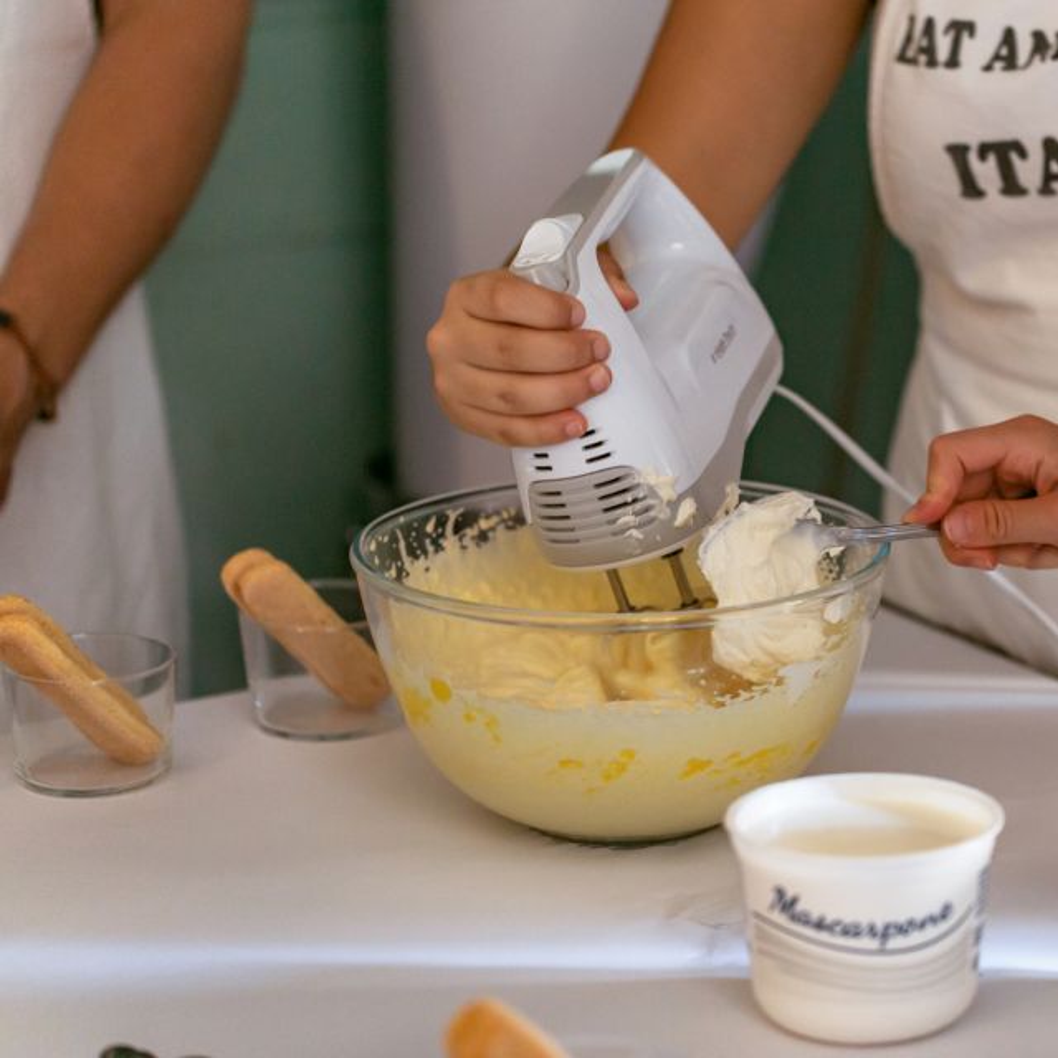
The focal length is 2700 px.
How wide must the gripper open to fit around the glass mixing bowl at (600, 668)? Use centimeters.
20.6

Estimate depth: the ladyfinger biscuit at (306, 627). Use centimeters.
131.8

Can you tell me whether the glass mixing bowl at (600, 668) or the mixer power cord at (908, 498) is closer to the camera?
glass mixing bowl

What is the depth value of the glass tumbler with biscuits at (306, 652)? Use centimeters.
132.0

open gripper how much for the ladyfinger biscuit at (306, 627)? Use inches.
1.2

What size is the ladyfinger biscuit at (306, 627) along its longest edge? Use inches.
4.0

